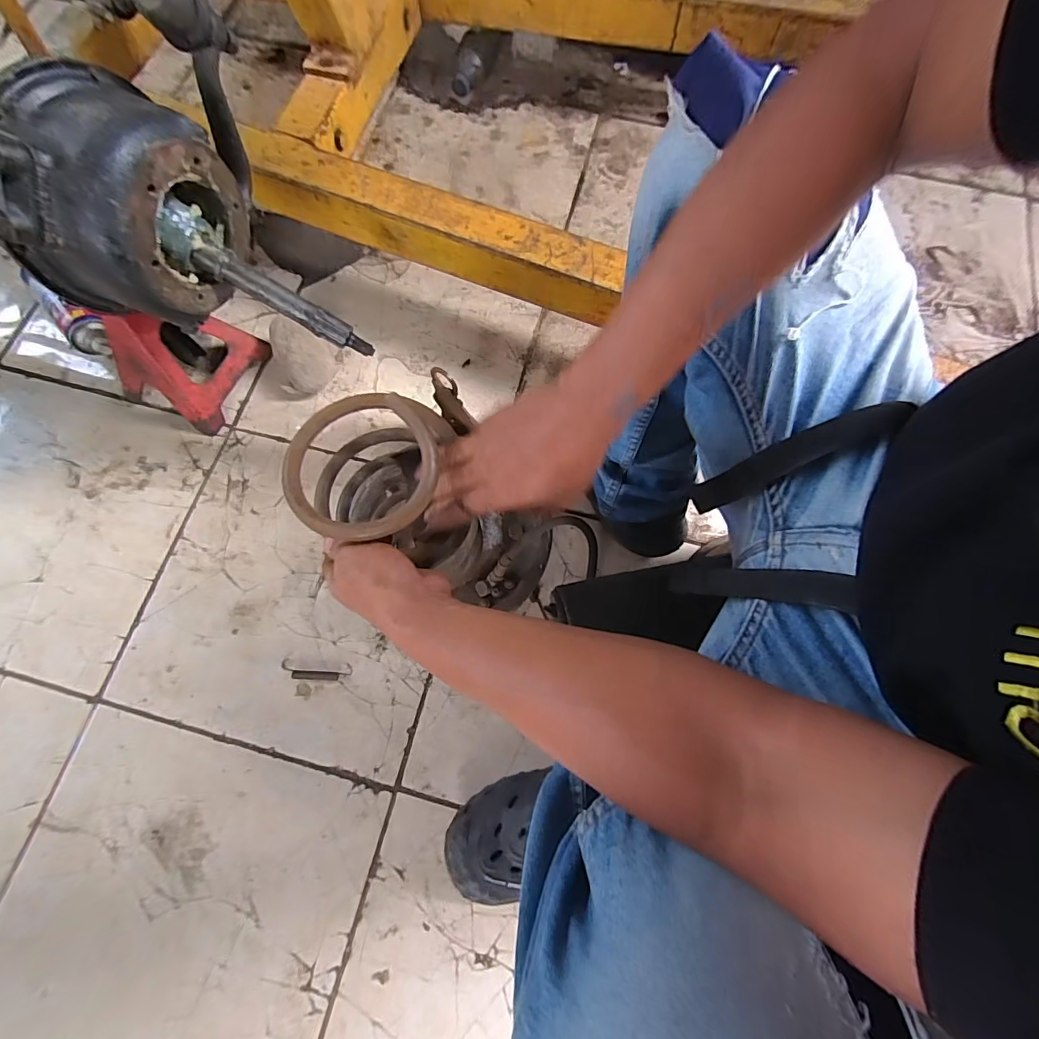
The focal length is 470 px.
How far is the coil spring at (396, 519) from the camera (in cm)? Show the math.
Opposite edges: (298, 519), (475, 520)
Actual size ≈ 17.9 cm
Size in the image = √((475 − 298)² + (520 − 519)²) = 177 px
Depth = focal length × actual size / size in the image = 470 × 17.9 / 177 = 47.5 cm
